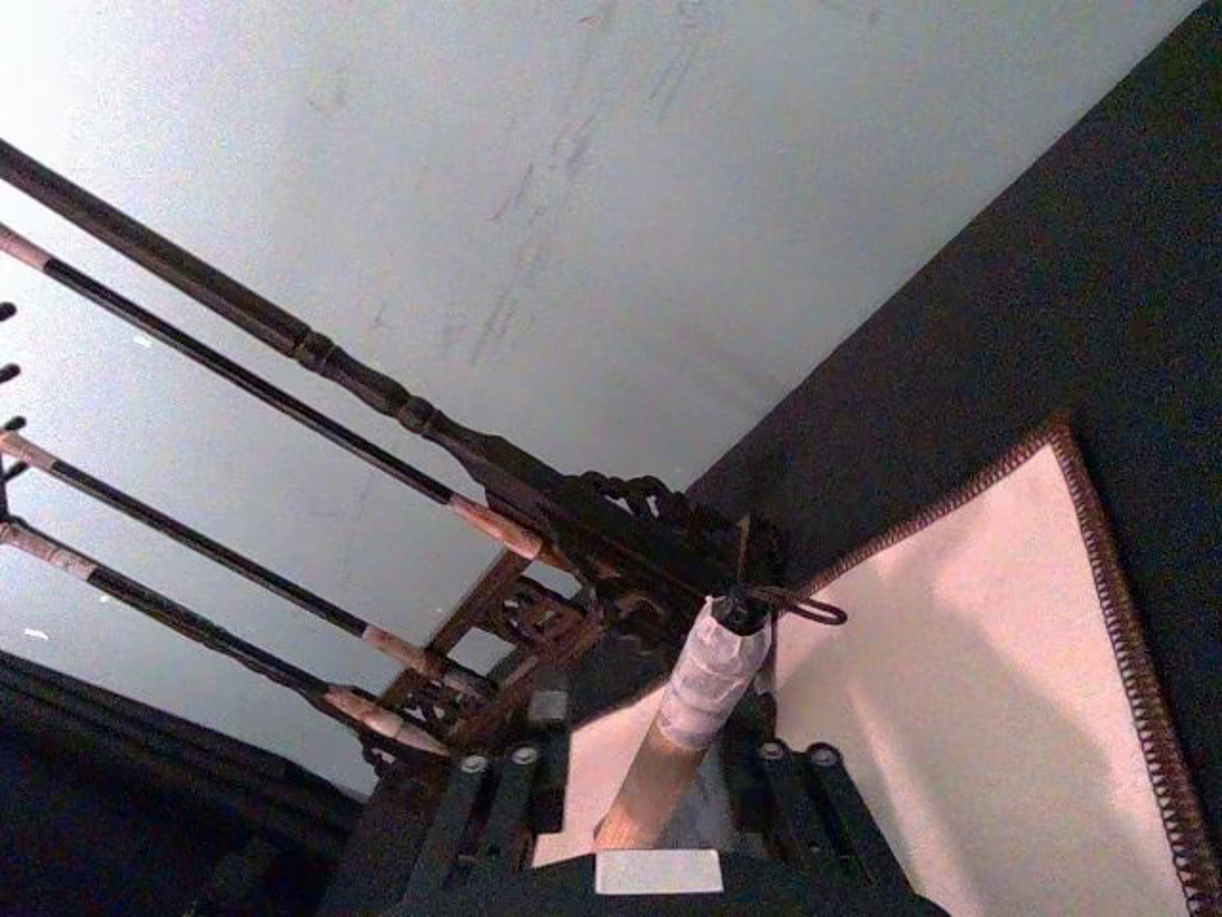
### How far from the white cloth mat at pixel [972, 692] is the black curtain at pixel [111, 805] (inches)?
It's about 43.2 inches.

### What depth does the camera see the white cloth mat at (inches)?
7.7 inches, roughly.

